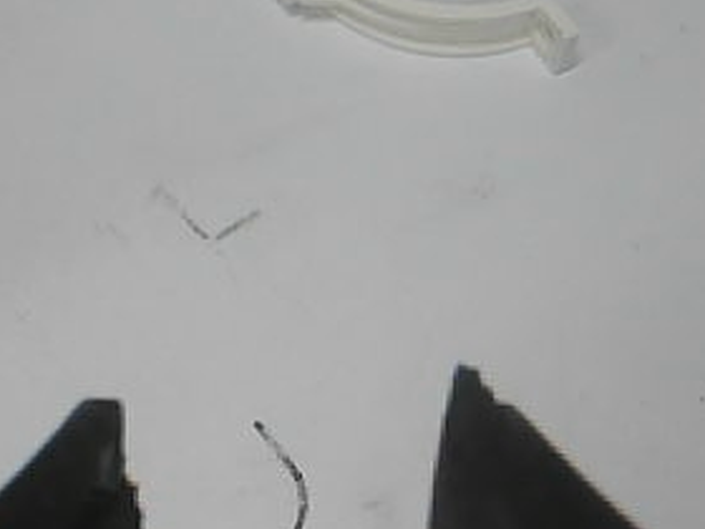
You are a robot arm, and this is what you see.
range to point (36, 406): 35.6 cm
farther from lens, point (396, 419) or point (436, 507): Point (396, 419)
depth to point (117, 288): 37.5 cm
